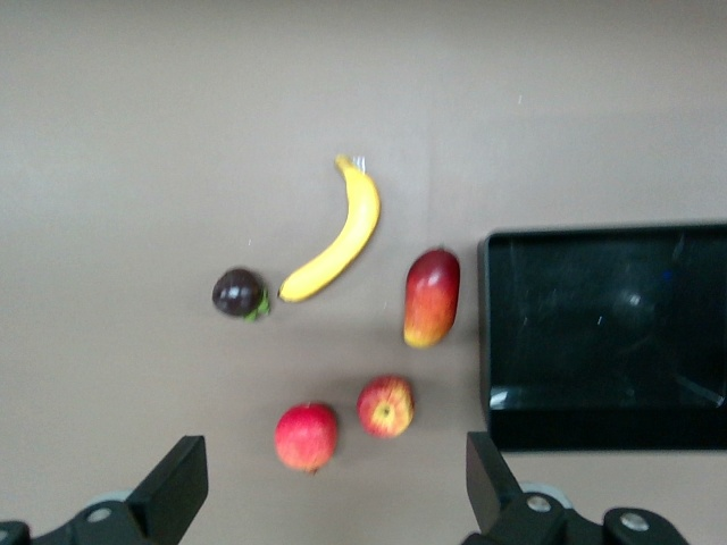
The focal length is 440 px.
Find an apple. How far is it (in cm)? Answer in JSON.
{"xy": [384, 405], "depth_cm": 51.3}
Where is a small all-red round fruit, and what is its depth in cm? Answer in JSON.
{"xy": [307, 432], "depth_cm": 52.1}
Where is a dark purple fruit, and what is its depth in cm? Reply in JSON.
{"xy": [241, 292], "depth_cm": 52.0}
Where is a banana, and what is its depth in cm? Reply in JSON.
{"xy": [309, 278], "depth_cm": 52.9}
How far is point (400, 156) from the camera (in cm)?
53.9
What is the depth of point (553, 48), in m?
0.513
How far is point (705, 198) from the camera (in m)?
0.517
